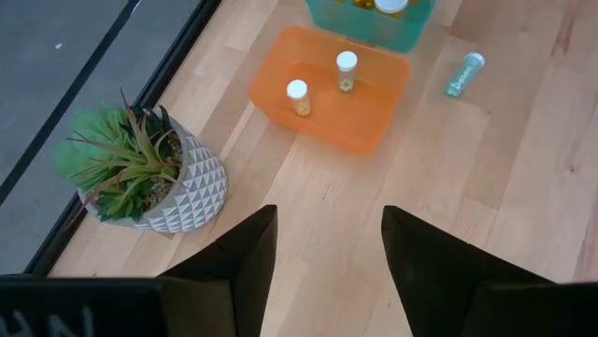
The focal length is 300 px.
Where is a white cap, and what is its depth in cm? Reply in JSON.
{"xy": [348, 57], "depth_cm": 39.7}
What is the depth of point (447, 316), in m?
0.07
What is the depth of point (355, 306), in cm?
37.0
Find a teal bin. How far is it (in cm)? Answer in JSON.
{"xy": [362, 23], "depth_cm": 44.1}
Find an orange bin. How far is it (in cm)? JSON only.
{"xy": [348, 121], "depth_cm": 44.1}
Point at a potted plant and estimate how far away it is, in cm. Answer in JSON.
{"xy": [146, 174], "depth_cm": 29.4}
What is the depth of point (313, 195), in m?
0.42
